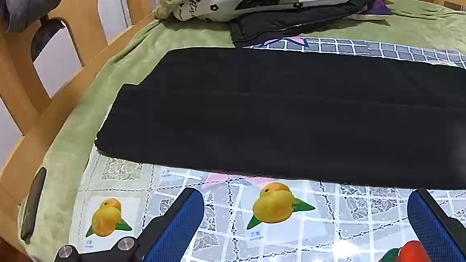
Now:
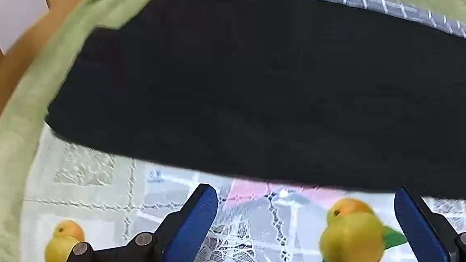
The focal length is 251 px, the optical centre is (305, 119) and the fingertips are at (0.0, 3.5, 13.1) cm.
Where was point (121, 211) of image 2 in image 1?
[145, 191]
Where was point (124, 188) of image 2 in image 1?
[147, 180]
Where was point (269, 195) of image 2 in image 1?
[228, 180]
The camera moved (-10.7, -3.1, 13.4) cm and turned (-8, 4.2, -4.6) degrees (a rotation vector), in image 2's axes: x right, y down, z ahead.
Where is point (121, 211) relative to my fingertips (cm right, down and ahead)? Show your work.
In image 1: (145, 191)
Lens distortion: significant, but it mostly cancels in the depth
Without the rotation = (145, 191) rotated by (8, -4.2, 4.6) degrees = (119, 143)
Disparity in y = 143 - 211 = -68 px
Pixels from centre = 143 - 119 = 24 px
Depth = (focal length * move down - pixels from centre * move ahead) / disparity = (251 * (-3.1) - 24 * 13.4) / (-68) = (-778.1 - 321.6) / (-68) = -1099.7 / (-68) = 16.2 cm
Right of the camera: about -15.8 cm
Down from the camera: about 8.0 cm
Offset = (right, down, depth) - fingertips = (-15.8, 8.0, 16.2) - (0.0, 3.5, 13.1) = (-15.8, 4.5, 3.1) cm
Is that point where the fingertips would close? no
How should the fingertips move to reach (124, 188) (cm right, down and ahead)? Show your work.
In image 1: (147, 180)
Lens distortion: significant, but it mostly cancels in the depth
Without the rotation = (147, 180) rotated by (8, -4.2, 4.6) degrees = (121, 132)
Disparity in y = 132 - 188 = -56 px
Pixels from centre = 132 - 119 = 13 px
Depth = (focal length * move down - pixels from centre * move ahead) / disparity = (251 * (-3.1) - 13 * 13.4) / (-56) = (-778.1 - 174.2) / (-56) = -952.3 / (-56) = 17.0 cm
Right of the camera: about -15.8 cm
Down from the camera: about 6.0 cm
Offset = (right, down, depth) - fingertips = (-15.8, 6.0, 17.0) - (0.0, 3.5, 13.1) = (-15.8, 2.5, 3.9) cm
Is that point where the fingertips would close? no
